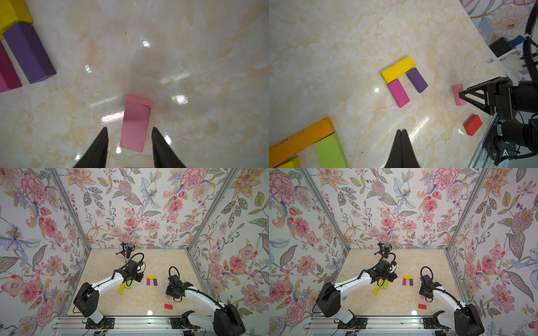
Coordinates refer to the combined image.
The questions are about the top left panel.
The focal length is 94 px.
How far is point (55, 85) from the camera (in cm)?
13.4
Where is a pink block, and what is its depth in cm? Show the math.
Location: (136, 123)
Endpoints: (122, 121), (147, 126)
Size in pixels = sqrt((147 - 122)^2 + (126 - 121)^2) = 25 px
Actual size: about 2.8 cm
Depth = focal length * actual size / size in pixels = 94 * 2.8 / 25 = 10.5 cm
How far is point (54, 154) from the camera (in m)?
0.17
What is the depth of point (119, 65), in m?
0.11
